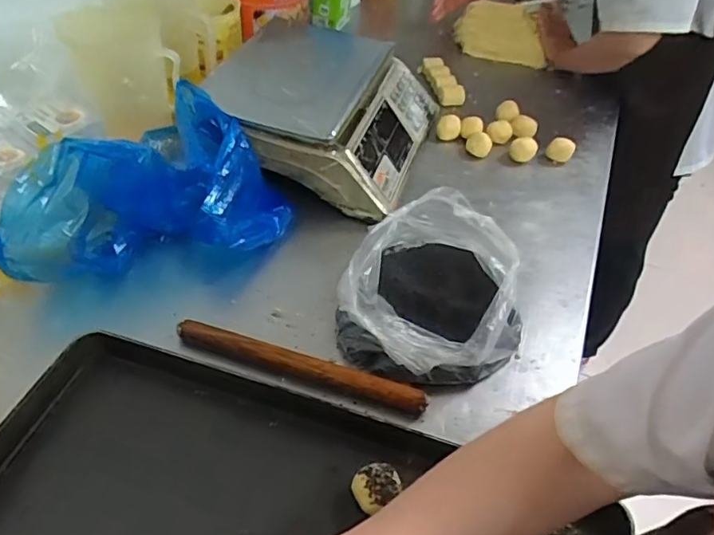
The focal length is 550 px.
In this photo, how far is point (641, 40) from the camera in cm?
100.7

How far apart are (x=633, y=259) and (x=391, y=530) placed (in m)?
1.450

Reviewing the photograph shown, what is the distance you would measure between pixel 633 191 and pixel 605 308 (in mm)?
352

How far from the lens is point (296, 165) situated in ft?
2.579

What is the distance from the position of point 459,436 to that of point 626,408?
29.9 centimetres

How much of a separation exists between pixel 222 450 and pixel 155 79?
55.2cm

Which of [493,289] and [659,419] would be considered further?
[493,289]

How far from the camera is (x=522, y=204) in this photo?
89.3cm

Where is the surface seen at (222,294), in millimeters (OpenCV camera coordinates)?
(-174, 35, 713)

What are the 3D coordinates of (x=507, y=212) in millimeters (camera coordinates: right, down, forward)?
(236, -86, 867)

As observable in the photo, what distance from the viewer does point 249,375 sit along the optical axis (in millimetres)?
651

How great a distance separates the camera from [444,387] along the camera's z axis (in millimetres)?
624

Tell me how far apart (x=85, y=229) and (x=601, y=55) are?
3.254 ft

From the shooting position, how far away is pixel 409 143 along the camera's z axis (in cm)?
89.8

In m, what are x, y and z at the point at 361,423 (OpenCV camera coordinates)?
(0.005, 0.162, 0.570)

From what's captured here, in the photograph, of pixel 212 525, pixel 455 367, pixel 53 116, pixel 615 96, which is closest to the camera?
pixel 212 525

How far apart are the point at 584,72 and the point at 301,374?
0.952m

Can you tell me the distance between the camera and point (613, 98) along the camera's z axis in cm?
121.0

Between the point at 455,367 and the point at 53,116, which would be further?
the point at 53,116

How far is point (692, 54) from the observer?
1.102 metres

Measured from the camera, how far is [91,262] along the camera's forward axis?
2.238ft

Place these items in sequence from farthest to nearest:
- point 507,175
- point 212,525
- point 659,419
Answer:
point 507,175
point 212,525
point 659,419

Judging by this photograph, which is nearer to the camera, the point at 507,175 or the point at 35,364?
the point at 35,364
